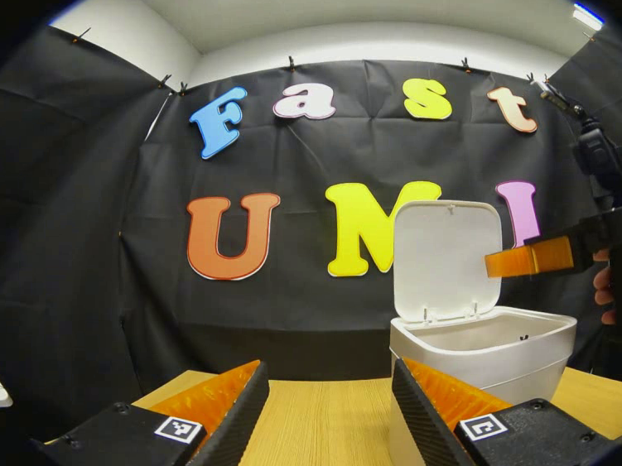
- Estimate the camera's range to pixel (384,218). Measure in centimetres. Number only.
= 71.8
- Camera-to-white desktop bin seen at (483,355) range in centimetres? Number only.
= 15.9
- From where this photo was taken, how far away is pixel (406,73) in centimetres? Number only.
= 80.8
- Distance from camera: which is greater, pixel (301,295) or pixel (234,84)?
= pixel (234,84)
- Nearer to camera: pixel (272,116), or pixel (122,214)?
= pixel (122,214)
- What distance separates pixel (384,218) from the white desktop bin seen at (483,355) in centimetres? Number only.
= 58.5
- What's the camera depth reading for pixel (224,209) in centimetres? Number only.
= 77.1
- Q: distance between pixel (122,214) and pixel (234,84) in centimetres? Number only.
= 67.8
